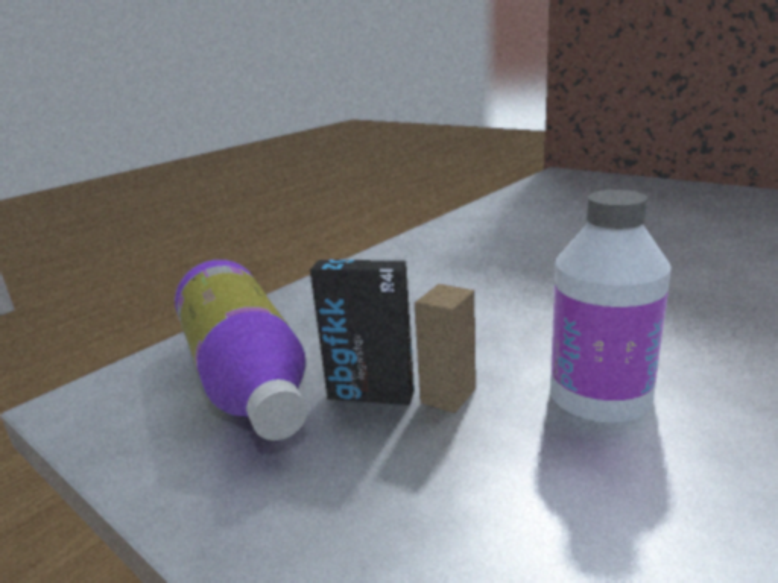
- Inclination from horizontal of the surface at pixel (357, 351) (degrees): 90 degrees
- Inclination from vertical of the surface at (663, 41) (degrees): 0 degrees
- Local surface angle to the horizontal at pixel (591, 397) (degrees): 89 degrees
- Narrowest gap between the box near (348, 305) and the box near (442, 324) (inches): 0.2 inches
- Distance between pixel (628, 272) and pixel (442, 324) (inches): 4.1 inches
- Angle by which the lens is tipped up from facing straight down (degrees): 66 degrees
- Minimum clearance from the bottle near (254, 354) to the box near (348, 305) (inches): 0.4 inches
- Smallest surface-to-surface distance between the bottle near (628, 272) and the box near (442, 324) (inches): 1.8 inches
